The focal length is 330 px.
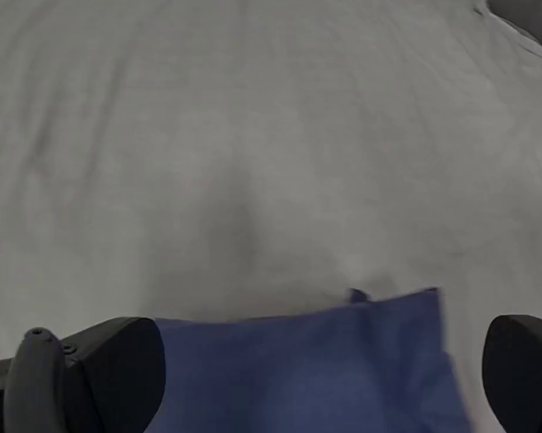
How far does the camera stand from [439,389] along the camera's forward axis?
223 millimetres

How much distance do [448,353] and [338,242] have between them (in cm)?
14.0

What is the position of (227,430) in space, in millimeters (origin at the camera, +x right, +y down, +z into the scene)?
(-34, 146, 199)

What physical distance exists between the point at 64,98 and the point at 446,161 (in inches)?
17.88

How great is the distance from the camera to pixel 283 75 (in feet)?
1.274

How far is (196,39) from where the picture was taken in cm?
40.1

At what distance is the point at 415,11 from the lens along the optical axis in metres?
0.584

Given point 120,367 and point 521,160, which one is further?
point 521,160

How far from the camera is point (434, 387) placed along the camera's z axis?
223mm

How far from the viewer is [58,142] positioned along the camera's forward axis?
289mm

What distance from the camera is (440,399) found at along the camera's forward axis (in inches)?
8.66

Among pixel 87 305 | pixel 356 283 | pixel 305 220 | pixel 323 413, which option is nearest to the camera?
pixel 323 413

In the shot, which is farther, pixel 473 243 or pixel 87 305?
pixel 473 243

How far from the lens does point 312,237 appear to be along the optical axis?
28.8 centimetres

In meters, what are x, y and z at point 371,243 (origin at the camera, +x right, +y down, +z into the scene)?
(0.090, 0.026, 0.292)

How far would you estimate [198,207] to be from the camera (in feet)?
0.935

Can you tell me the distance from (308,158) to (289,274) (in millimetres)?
124

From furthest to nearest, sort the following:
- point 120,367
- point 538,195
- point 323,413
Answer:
point 538,195
point 323,413
point 120,367

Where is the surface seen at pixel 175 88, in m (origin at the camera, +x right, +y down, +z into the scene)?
(-0.112, -0.141, 0.349)

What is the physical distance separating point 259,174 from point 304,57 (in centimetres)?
21.2

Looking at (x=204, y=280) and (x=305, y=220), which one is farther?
(x=305, y=220)

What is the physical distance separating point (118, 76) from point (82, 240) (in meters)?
0.203

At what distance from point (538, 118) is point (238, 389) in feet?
2.049
